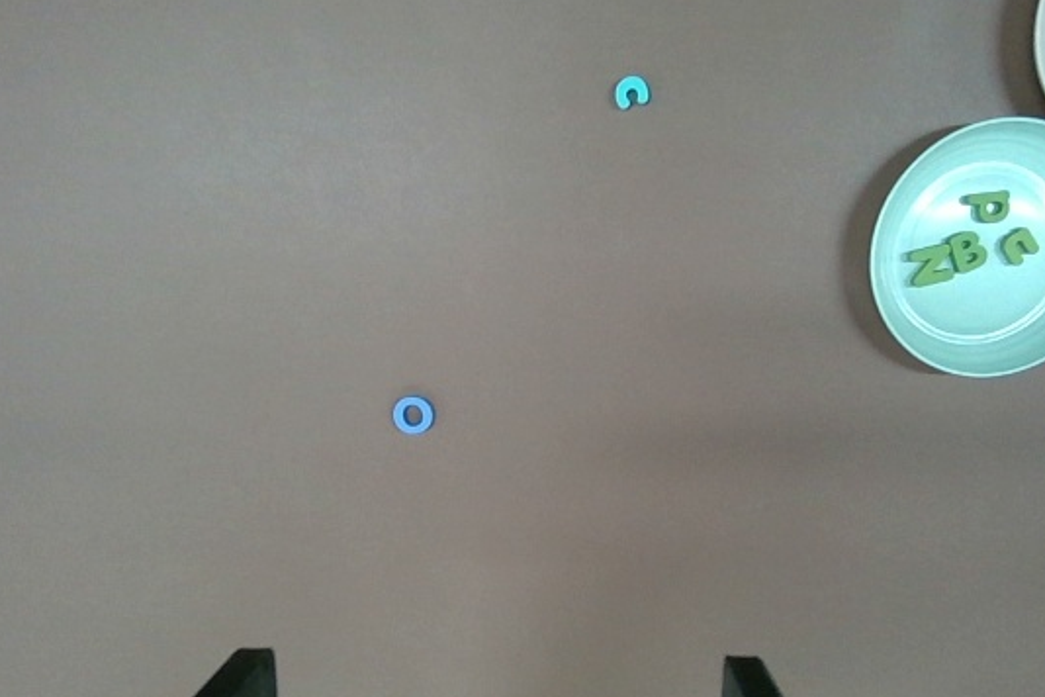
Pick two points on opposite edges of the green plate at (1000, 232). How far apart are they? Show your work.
Physical size ≈ 19.7 cm
Edges: (999, 120), (999, 374)
Apparent size = 374 - 120 = 254 px
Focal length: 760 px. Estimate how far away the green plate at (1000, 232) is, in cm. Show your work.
Distance = focal length * physical size / apparent size = 760 * 19.7 / 254 = 58.9 cm
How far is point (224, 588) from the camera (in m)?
0.682
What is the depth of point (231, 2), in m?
0.570
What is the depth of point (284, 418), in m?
0.645
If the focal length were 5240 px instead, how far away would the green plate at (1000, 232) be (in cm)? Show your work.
Distance = focal length * physical size / apparent size = 5240 * 19.7 / 254 = 406.4 cm
